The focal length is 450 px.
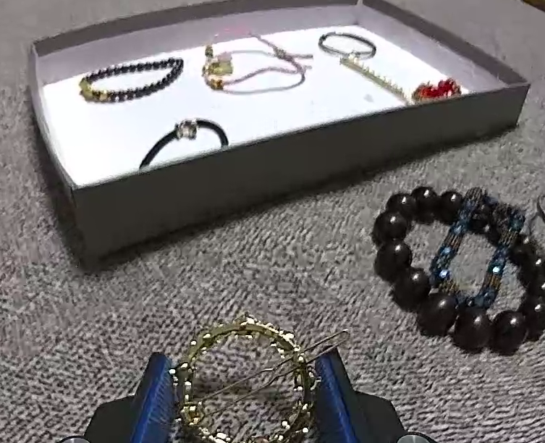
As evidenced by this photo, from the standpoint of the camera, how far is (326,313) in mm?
153

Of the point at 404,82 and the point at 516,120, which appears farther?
the point at 404,82

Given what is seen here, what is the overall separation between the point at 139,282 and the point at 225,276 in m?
0.032

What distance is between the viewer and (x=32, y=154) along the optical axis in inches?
8.39

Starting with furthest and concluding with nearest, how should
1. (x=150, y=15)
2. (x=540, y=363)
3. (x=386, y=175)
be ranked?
(x=150, y=15) → (x=386, y=175) → (x=540, y=363)

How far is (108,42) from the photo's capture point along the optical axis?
0.287 metres

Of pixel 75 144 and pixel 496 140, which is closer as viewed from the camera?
pixel 75 144

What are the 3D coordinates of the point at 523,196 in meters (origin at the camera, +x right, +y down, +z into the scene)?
(0.140, -0.016, 0.220)

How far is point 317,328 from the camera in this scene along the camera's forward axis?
0.148 metres

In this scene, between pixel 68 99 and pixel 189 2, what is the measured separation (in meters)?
0.226

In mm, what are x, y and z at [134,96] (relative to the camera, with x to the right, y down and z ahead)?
(-85, -79, 263)

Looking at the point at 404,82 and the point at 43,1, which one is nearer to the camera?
the point at 404,82

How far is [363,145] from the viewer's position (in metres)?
0.204

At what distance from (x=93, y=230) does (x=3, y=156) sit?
0.341 feet

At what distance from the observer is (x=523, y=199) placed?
0.716ft

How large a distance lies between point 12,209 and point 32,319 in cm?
6.7

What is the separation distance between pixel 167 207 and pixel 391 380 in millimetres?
102

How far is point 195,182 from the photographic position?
16.6 centimetres

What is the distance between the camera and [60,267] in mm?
161

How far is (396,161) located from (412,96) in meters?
0.087

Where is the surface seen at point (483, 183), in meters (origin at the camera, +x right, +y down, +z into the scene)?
(0.115, -0.022, 0.224)

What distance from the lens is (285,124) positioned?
0.820 ft

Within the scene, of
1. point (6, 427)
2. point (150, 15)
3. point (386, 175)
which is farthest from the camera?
point (150, 15)
